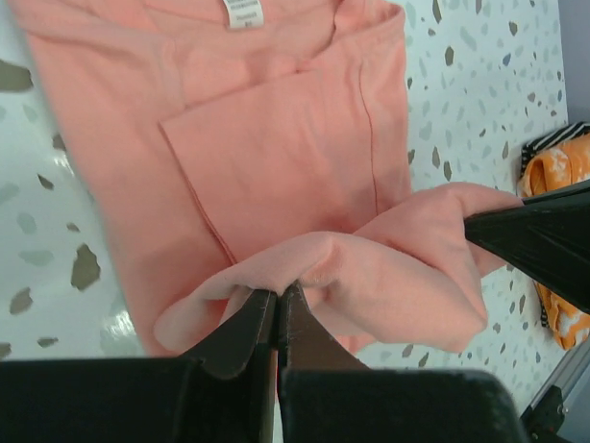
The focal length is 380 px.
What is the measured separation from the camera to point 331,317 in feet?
0.568

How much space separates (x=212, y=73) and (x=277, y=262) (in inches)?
6.02

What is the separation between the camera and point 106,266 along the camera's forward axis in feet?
0.699

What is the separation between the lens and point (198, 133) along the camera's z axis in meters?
0.228

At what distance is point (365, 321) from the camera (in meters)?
0.168

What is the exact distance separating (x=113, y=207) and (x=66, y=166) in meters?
0.031

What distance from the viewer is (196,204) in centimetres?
23.3

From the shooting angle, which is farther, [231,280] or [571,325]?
[571,325]

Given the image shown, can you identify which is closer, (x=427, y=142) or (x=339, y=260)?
(x=339, y=260)

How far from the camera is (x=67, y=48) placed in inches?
7.64

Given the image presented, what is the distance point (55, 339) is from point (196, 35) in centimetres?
19.2

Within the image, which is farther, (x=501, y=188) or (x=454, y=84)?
(x=501, y=188)

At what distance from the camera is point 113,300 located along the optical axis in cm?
21.7

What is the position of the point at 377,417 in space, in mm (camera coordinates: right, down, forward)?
(7, 16, 31)

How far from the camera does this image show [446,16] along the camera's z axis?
0.358 meters

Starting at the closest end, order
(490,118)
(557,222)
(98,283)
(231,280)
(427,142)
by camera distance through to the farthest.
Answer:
(231,280), (557,222), (98,283), (427,142), (490,118)

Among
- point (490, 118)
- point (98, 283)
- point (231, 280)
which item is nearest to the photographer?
point (231, 280)

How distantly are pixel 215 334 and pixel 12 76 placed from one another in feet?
0.590

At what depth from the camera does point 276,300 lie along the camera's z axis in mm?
118

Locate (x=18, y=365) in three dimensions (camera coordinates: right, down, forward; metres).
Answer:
(-0.025, 0.013, 0.034)

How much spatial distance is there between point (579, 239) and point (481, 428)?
0.205 metres

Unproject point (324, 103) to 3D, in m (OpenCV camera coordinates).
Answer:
(0.022, -0.087, 0.276)

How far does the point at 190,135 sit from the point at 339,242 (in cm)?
12.0
